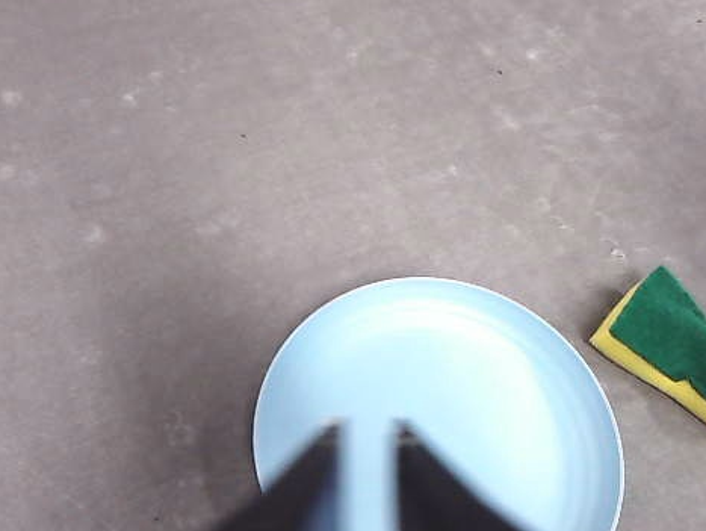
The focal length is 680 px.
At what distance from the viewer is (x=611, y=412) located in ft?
1.286

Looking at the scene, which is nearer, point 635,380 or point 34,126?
point 635,380

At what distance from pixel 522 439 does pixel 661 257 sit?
19.3 cm

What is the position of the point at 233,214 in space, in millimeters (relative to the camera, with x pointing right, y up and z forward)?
(-83, 35, 479)

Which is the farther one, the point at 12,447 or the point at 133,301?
the point at 133,301

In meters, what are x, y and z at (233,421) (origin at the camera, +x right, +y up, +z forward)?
(-0.068, -0.089, 0.391)

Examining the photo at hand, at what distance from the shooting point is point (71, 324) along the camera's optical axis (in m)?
0.417

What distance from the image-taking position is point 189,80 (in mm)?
552

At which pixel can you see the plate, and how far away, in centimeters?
[479, 409], 40.3 centimeters

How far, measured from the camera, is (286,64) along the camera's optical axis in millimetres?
574

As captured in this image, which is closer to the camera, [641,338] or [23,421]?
[23,421]

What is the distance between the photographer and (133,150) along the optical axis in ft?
1.651

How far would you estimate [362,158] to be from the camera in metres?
0.523

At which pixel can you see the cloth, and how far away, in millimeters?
(699,351), 410 millimeters

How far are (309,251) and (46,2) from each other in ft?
1.075

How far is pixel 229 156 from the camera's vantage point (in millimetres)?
509

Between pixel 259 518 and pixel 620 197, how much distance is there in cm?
49.5

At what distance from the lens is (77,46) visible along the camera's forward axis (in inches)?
22.09

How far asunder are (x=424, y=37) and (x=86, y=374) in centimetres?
40.3
